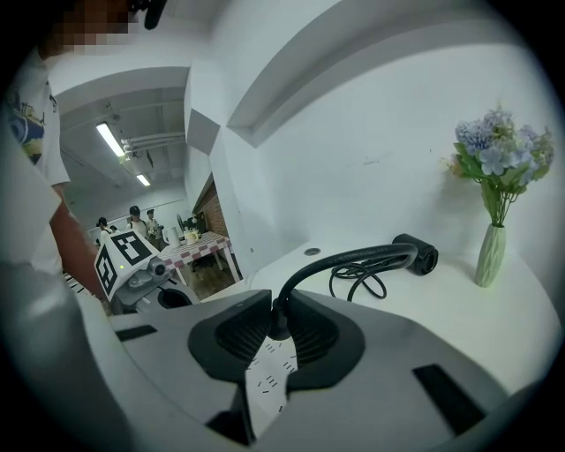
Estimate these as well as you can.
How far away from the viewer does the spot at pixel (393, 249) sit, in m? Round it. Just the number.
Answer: 0.07
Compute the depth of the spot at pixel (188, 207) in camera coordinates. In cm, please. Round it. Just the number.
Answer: 422
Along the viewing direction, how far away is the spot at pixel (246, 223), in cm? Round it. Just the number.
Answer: 73
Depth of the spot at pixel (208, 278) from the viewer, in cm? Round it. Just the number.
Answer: 225
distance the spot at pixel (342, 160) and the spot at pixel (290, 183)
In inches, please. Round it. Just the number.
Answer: 11
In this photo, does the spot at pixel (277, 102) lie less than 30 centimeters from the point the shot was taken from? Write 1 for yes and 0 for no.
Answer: 0
